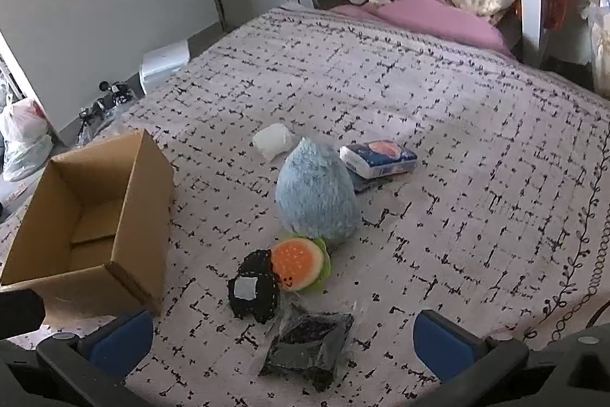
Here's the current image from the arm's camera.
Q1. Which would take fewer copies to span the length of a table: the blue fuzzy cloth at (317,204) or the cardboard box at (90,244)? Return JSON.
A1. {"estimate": "the cardboard box"}

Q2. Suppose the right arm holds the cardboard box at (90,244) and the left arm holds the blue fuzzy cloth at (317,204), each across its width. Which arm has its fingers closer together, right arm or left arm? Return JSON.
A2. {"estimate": "left arm"}

